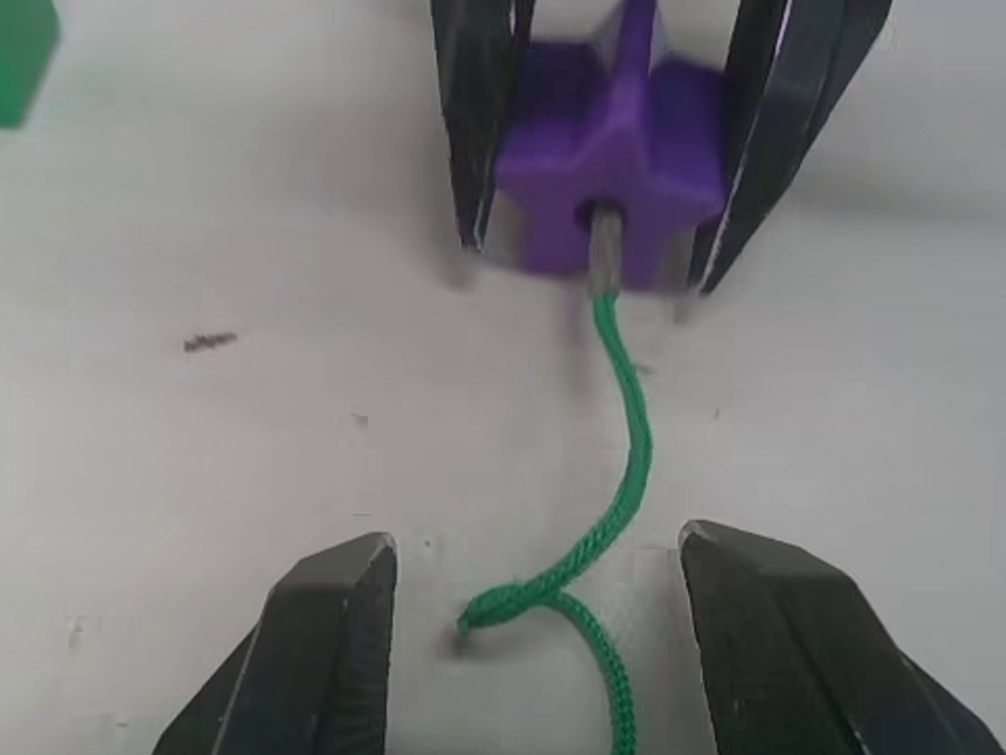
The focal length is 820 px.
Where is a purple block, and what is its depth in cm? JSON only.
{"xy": [622, 127], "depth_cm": 10.4}
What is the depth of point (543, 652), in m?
0.10
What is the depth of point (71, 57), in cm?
15.5
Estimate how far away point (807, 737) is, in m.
0.07
